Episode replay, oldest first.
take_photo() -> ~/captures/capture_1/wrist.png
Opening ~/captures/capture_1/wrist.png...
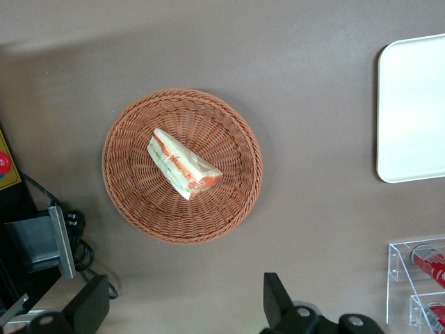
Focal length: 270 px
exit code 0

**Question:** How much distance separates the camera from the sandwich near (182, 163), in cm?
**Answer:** approximately 43.8 centimetres

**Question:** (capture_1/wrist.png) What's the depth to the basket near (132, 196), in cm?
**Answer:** approximately 53.5 centimetres

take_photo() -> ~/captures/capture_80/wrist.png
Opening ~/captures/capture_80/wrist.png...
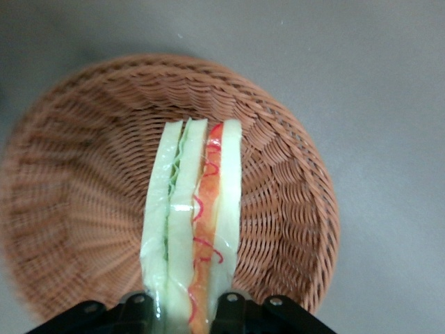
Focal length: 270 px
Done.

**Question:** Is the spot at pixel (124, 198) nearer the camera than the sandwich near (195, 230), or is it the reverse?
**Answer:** the sandwich near (195, 230)

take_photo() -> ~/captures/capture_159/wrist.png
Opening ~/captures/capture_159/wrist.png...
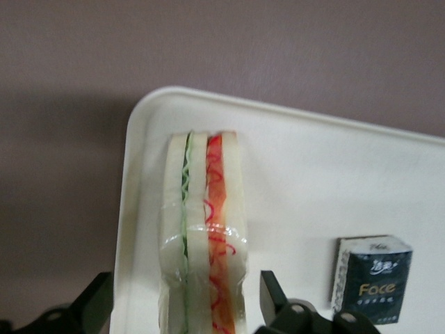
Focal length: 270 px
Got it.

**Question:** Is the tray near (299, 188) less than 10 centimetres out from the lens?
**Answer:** no

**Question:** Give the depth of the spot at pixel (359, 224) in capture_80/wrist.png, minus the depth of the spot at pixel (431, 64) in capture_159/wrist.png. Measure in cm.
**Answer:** 6.1 centimetres

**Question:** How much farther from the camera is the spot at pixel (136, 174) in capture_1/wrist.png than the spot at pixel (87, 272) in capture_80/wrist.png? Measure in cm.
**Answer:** 25.7 centimetres

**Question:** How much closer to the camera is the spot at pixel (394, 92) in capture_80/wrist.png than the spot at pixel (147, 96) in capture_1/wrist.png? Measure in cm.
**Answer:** 21.1 centimetres

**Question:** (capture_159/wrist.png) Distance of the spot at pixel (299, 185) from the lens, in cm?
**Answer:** approximately 22.0 centimetres

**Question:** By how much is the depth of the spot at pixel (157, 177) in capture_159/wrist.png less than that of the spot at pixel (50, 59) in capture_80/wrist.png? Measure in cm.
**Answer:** 4.7 centimetres

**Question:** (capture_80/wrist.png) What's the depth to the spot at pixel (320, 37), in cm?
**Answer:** approximately 23.8 centimetres

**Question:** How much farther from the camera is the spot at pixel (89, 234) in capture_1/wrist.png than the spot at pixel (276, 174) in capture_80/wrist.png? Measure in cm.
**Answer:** 33.9 centimetres

